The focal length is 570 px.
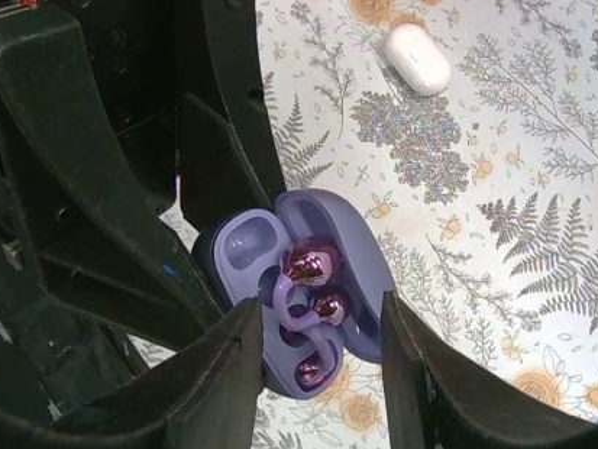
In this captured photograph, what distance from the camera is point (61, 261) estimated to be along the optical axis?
176 millimetres

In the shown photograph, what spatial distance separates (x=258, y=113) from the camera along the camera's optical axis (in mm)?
184

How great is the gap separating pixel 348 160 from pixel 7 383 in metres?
0.329

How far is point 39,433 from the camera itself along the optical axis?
4.2cm

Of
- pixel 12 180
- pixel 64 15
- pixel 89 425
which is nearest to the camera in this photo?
pixel 89 425

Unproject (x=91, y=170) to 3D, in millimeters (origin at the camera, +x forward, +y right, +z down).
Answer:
(148, -53, -14)

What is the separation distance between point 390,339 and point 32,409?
1.379ft

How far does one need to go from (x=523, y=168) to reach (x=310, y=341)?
372 mm

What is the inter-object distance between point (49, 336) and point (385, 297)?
0.398m

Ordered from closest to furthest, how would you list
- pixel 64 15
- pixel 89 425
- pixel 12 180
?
pixel 89 425, pixel 64 15, pixel 12 180

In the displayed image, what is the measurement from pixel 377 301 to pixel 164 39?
3.98 inches

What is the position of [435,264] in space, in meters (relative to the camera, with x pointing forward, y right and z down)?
(0.470, 0.114, 0.033)

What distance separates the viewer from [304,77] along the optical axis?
1.637ft

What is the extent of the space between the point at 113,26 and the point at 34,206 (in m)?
0.055

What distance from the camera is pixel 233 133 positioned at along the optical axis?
17.7 cm

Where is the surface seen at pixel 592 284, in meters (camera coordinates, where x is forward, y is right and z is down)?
(0.465, 0.248, 0.051)

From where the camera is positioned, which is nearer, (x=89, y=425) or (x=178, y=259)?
(x=89, y=425)

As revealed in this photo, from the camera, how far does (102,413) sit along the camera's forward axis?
2.95 inches

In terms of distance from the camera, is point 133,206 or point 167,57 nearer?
point 133,206

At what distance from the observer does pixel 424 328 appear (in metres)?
0.118

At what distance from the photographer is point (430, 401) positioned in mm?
82

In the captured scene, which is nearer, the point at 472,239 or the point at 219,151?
the point at 219,151

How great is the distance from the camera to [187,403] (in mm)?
80
